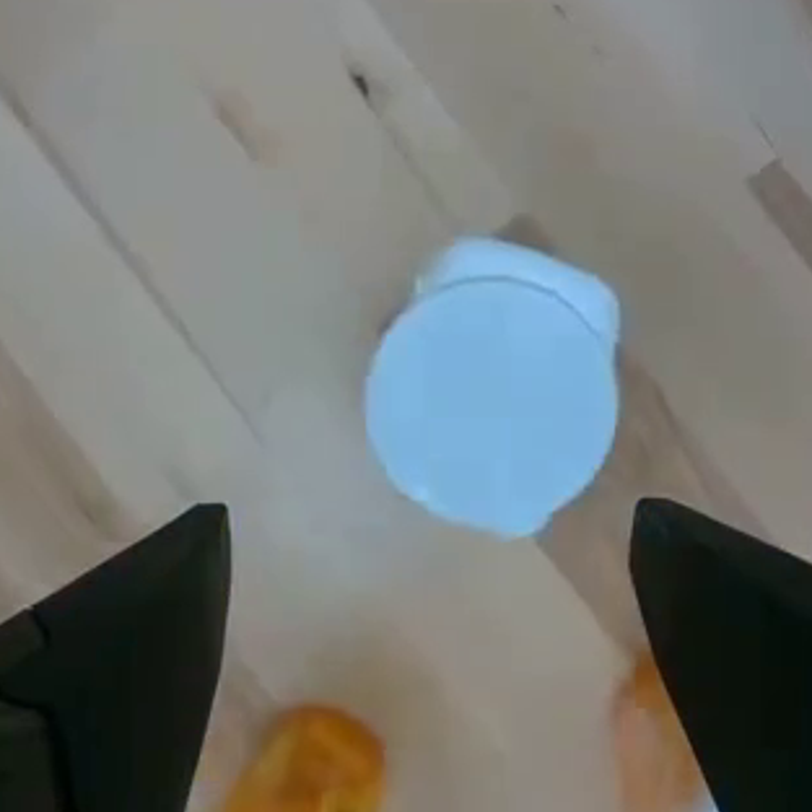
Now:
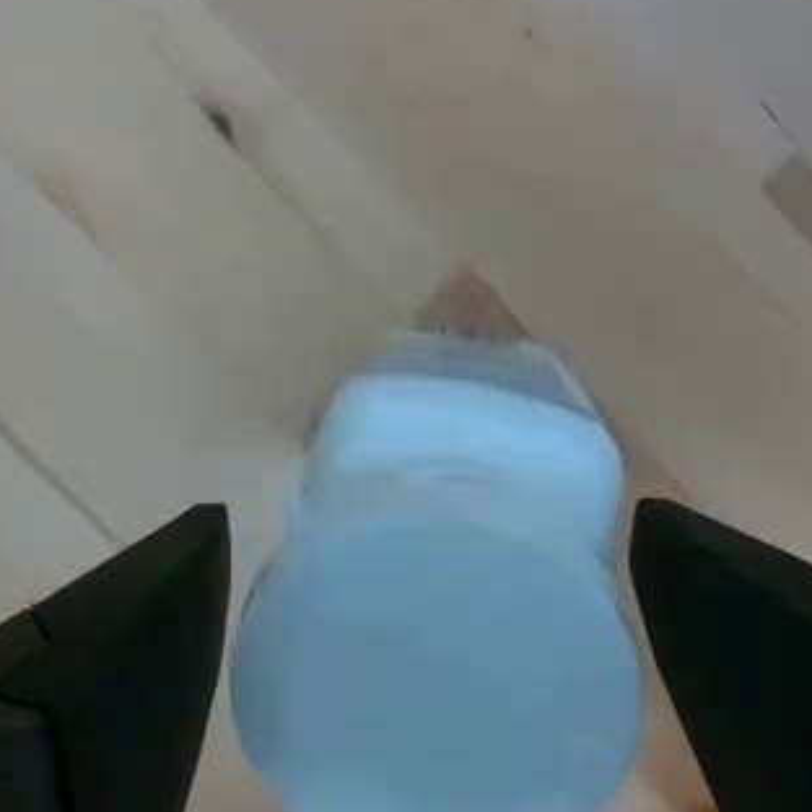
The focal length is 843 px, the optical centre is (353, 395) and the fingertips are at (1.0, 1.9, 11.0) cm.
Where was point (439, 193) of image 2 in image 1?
[516, 156]
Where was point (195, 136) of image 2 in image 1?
[343, 93]
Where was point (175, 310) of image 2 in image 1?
[305, 223]
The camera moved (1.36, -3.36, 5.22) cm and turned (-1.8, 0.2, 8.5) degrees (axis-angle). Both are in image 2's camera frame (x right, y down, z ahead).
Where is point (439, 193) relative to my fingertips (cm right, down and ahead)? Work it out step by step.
Same point in image 1: (516, 156)
Lens distortion: small
Without the rotation = (516, 156) rotated by (1.8, -0.2, -8.5) degrees = (475, 106)
Shift in y = 106 - 193 = -87 px
Pixels from centre = 106 - 395 = -289 px
Depth = (focal length × move down - pixels from centre × move ahead) / shift = (843 × (-3.36) - (-289) × 5.22) / (-87) = (-2832.48 - (-1508.58)) / (-87) = -1323.9 / (-87) = 15.2 cm
Right of the camera = (x - centre x) × depth / focal length = (439 - 353) × 15.2 / 843 = 1.6 cm
Down from the camera = (y - centre y) × depth / focal length = (193 - 395) × 15.2 / 843 = -3.6 cm
Offset = (right, down, depth) - fingertips = (1.6, -3.6, 15.2) - (1.0, 1.9, 11.0) = (0.6, -5.5, 4.2) cm
Between the fingers? no
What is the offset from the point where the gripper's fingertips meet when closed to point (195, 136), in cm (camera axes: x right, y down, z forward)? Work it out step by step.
Same point in image 1: (343, 93)
Lens distortion: small
Without the rotation = (343, 93) rotated by (1.8, -0.2, -8.5) degrees = (293, 68)
Shift in x = 293 - 195 = 98 px
Pixels from centre = 293 - 353 = -60 px
Depth = (focal length × move right - pixels from centre × move ahead) / shift = (843 × 1.36 - (-60) × 5.22) / 98 = (1146.48 - (-313.2)) / 98 = 1459.68 / 98 = 14.9 cm
Right of the camera = (x - centre x) × depth / focal length = (195 - 353) × 14.9 / 843 = -2.8 cm
Down from the camera = (y - centre y) × depth / focal length = (136 - 395) × 14.9 / 843 = -4.6 cm
Offset = (right, down, depth) - fingertips = (-2.8, -4.6, 14.9) - (1.0, 1.9, 11.0) = (-3.8, -6.5, 3.9) cm
Between the fingers? no
